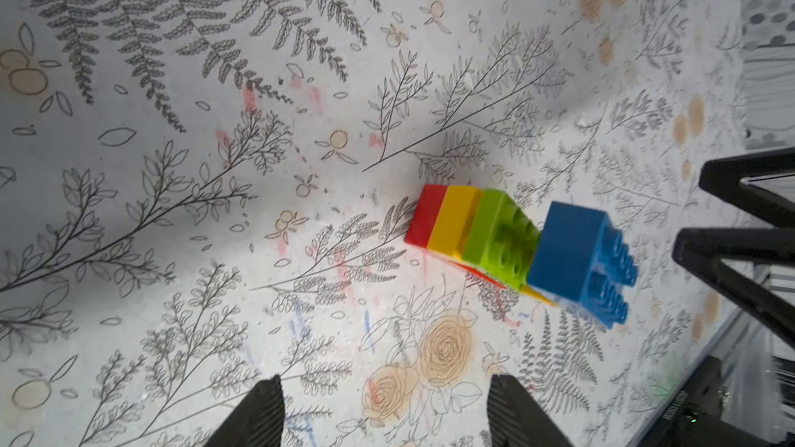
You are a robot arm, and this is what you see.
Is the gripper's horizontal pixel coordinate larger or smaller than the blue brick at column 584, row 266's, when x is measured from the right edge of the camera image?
larger

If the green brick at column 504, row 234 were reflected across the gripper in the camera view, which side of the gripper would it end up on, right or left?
left

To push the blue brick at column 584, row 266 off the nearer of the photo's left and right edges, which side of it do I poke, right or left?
left

